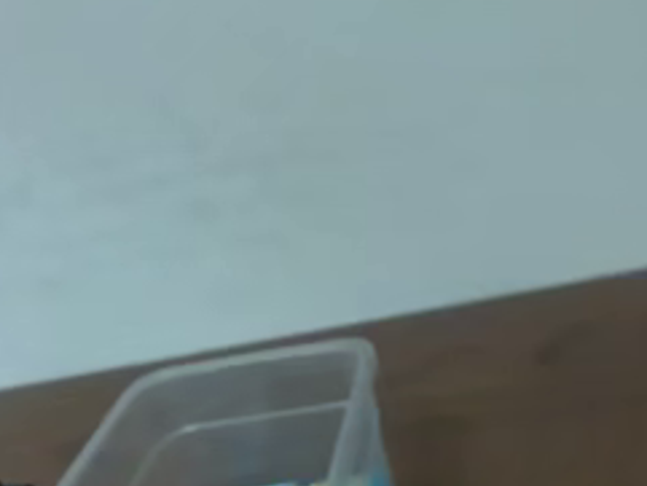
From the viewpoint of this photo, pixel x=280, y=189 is 628 millimetres away.
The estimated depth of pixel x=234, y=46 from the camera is 588 millimetres.
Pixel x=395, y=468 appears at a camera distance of 498 millimetres.
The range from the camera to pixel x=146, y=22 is 593 millimetres.
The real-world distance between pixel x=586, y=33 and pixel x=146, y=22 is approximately 286 millimetres.
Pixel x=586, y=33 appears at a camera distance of 544 millimetres.
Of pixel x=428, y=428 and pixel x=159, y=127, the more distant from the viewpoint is pixel x=159, y=127.
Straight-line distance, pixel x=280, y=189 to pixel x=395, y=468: 222 millimetres.
